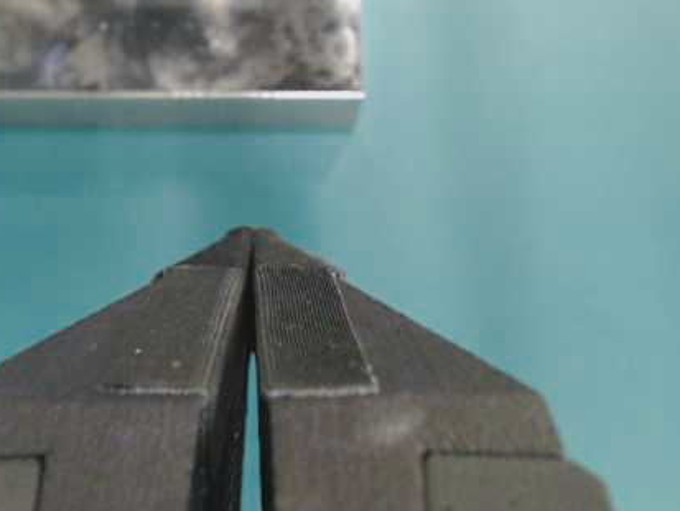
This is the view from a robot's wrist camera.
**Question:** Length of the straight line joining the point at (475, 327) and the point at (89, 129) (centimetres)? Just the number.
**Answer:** 12.7

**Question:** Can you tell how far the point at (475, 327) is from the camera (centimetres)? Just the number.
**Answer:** 30.1

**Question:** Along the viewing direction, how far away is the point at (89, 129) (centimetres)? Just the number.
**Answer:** 30.7

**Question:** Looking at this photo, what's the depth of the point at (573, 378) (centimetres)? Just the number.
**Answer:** 29.9

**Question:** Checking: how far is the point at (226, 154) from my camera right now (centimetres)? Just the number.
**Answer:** 31.0

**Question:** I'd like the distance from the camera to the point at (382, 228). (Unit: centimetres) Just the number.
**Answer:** 30.7

